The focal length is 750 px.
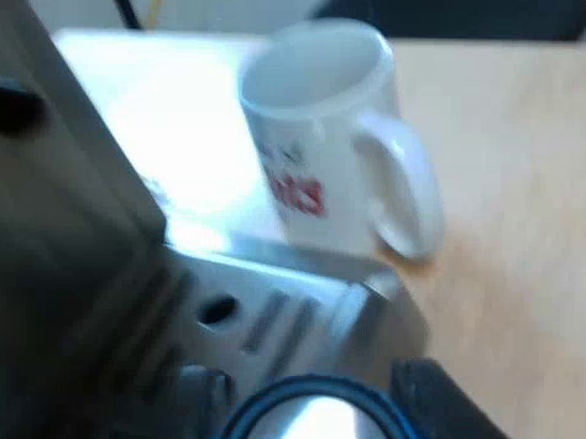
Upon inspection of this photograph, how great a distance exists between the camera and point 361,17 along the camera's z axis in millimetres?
1027

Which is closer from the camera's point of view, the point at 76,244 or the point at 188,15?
the point at 76,244

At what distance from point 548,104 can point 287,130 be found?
198mm

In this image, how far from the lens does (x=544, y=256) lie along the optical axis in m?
0.38

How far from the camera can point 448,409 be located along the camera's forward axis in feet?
0.32

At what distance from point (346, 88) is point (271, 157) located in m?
0.07

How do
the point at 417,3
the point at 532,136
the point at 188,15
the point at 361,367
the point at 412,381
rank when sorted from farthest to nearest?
the point at 188,15 > the point at 417,3 > the point at 532,136 > the point at 361,367 > the point at 412,381

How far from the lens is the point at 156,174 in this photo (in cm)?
51.3

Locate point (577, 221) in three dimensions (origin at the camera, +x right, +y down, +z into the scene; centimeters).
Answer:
(14.7, 0.1, 39.1)

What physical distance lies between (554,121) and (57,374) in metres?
0.32

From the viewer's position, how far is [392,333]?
0.31 metres

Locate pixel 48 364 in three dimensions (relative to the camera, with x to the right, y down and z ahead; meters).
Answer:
(-0.104, 0.062, 0.318)

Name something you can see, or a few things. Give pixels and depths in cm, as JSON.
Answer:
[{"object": "pale wooden table", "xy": [548, 188], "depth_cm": 41.4}]

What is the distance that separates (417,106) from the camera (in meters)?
0.50

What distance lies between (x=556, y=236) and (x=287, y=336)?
0.17 m

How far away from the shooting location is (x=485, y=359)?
1.119ft

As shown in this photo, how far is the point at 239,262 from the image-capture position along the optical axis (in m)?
0.34

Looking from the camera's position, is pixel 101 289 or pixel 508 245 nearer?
pixel 101 289
